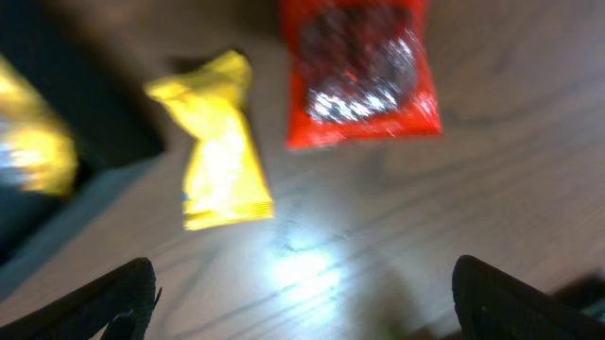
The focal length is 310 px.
1. vertical offset, wrist-cam image, gripper line to the red berry bag at [364, 98]
[m]
0.028m up
2. What distance is the yellow plastic sweet packet at [228, 198] from the robot's fingertips (m)?
0.149m
3. What's the sideways correction so the jaws line up with the red berry bag at [364, 98] (m)?
0.043m to the right
4. Forward gap along the approach axis between gripper tips and the red berry bag at [364, 98] (m)?
0.137m
